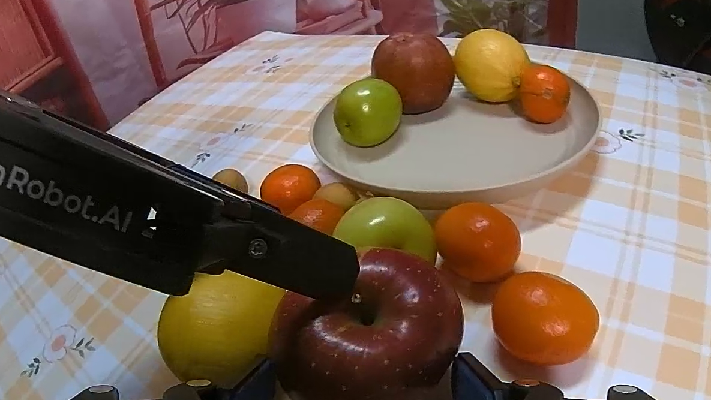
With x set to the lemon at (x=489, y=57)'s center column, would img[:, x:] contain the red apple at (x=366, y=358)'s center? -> no
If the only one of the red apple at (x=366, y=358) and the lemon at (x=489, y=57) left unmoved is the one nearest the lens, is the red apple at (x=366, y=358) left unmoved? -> yes
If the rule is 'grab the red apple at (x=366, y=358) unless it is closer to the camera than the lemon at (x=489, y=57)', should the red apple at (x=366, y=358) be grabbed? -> no
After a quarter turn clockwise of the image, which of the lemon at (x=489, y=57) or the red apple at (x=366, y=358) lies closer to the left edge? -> the red apple
